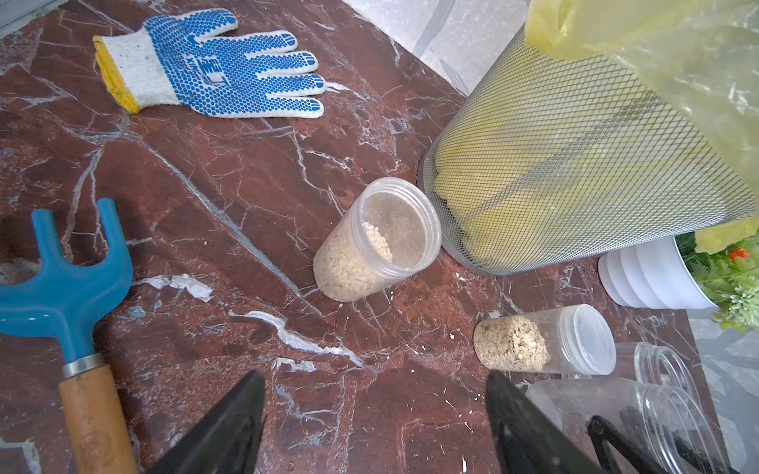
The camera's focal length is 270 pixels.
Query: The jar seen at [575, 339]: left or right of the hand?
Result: right
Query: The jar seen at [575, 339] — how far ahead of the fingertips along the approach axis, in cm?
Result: 9.8
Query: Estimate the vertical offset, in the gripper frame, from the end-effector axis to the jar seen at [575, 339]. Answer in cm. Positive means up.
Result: -8.4
